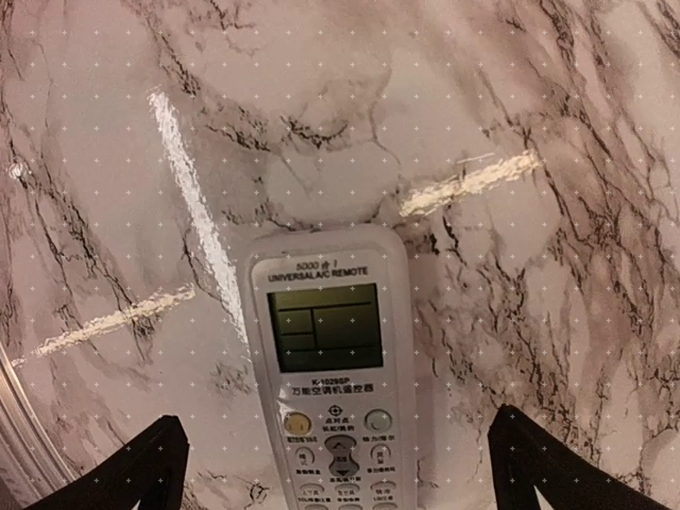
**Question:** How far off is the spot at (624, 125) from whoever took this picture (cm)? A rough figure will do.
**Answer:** about 10 centimeters

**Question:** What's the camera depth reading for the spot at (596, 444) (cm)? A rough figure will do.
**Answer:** about 12 centimeters

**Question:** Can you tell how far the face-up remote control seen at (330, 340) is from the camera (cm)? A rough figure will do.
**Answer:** about 11 centimeters

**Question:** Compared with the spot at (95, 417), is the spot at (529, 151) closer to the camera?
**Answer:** yes

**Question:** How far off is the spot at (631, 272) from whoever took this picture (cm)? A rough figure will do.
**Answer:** about 11 centimeters

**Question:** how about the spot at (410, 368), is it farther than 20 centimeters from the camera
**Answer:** no

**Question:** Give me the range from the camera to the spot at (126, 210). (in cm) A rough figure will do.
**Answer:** about 13 centimeters

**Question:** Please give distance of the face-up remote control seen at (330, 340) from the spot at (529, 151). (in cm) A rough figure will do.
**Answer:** about 9 centimeters

